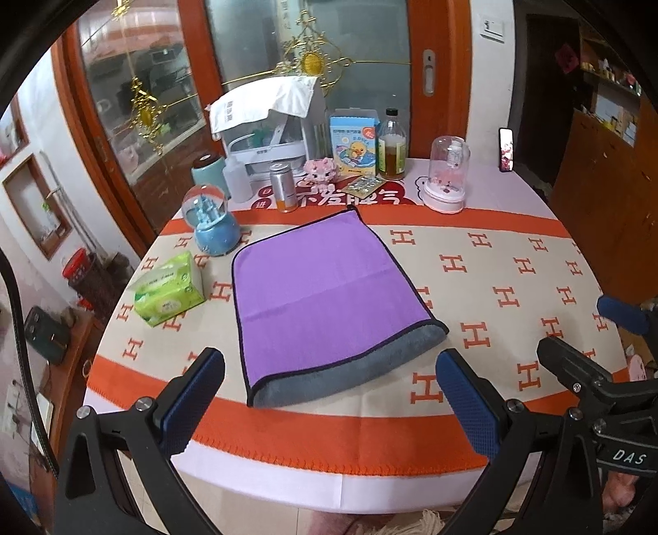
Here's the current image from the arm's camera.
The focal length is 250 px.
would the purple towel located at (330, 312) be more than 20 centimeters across Yes
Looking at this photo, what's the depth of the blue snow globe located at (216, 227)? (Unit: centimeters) Approximately 46.6 centimeters
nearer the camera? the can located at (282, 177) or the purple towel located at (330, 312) The purple towel
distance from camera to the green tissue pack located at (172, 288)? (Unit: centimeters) Approximately 38.2 centimeters
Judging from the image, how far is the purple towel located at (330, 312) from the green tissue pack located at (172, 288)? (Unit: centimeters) Approximately 27.6 centimeters
